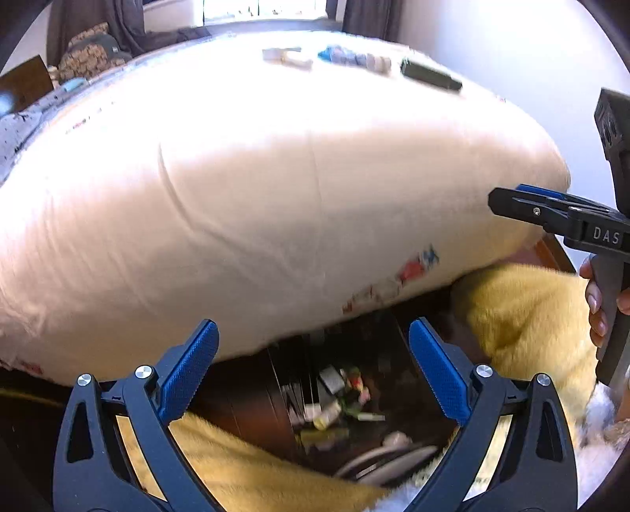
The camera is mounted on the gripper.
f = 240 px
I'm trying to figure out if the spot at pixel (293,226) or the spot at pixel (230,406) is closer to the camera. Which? The spot at pixel (293,226).
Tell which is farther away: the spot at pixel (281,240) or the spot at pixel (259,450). The spot at pixel (259,450).
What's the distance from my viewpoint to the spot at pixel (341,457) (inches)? 13.7 inches.
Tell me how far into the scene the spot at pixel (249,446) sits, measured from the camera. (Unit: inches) 11.1 inches.
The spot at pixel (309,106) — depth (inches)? 6.5 inches.
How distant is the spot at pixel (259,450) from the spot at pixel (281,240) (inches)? 13.6 inches.
